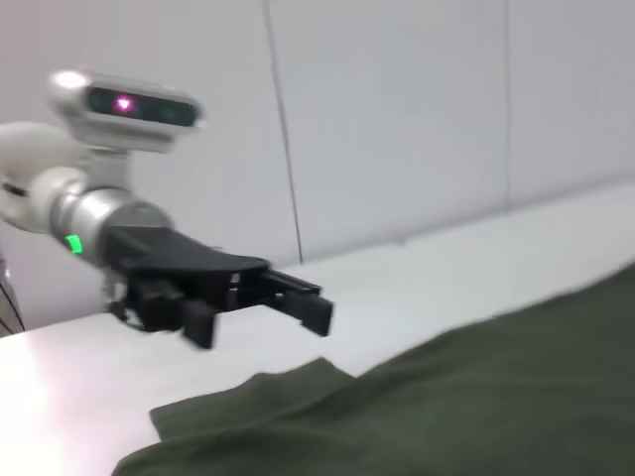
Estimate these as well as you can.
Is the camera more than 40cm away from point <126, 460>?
yep
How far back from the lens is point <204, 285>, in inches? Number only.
13.8
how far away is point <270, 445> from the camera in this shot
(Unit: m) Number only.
0.501
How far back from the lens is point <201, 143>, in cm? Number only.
82.8
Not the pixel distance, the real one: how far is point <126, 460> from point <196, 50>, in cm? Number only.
51.7
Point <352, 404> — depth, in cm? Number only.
55.0
